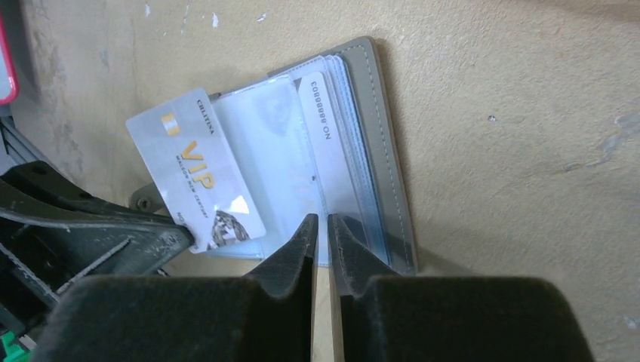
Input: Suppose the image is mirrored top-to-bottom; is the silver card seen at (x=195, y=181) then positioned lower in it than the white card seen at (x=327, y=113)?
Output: no
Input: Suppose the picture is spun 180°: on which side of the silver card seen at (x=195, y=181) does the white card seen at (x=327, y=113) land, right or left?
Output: left
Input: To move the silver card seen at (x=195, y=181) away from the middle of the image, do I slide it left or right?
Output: left
